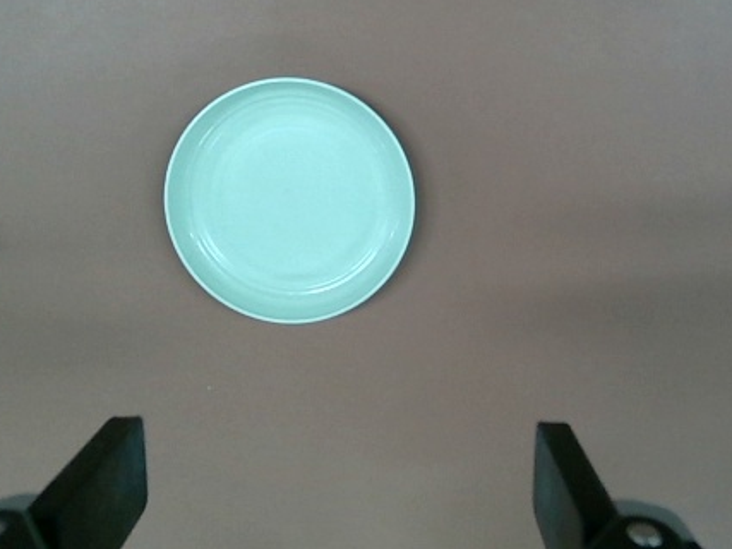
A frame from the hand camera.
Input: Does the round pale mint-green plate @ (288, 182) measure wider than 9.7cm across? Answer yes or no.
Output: yes
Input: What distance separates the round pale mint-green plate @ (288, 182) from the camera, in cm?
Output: Its depth is about 54.2cm.
